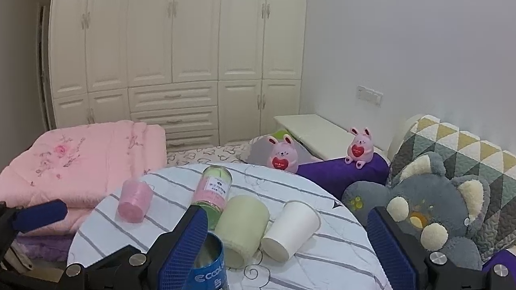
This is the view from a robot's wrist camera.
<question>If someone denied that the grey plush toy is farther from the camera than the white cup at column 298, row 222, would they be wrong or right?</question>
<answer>Wrong</answer>
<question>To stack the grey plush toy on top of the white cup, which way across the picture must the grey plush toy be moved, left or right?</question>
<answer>Left</answer>
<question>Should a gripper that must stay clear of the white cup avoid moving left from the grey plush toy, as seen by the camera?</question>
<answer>Yes</answer>
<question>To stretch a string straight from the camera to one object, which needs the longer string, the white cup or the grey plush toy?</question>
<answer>The grey plush toy</answer>
